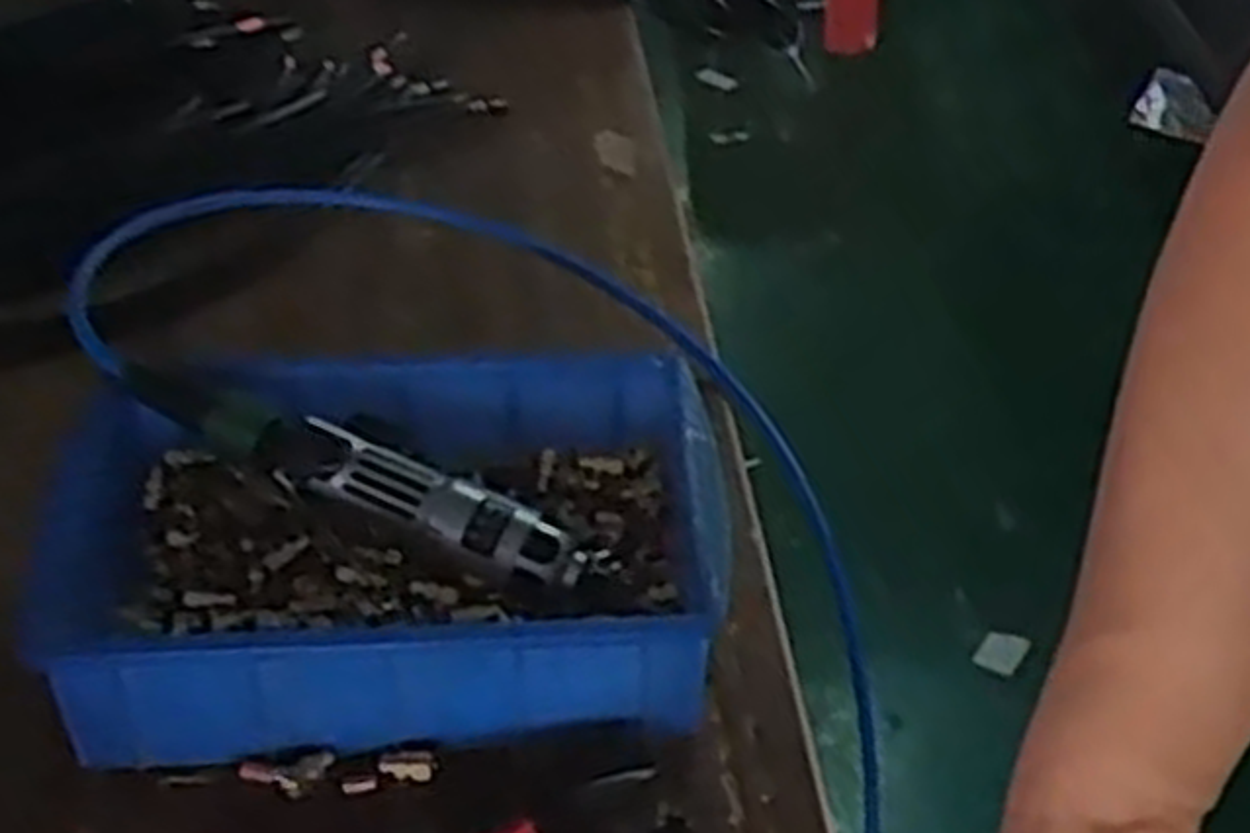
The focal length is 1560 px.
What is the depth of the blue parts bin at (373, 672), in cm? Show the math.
Edges: (27, 583), (728, 529)
Physical span: about 33.3 cm
Span in pixels = sqrt((728 - 27)^2 + (583 - 529)^2) = 703 px
Distance = focal length * physical span / span in pixels = 1560 * 33.3 / 703 = 73.9 cm
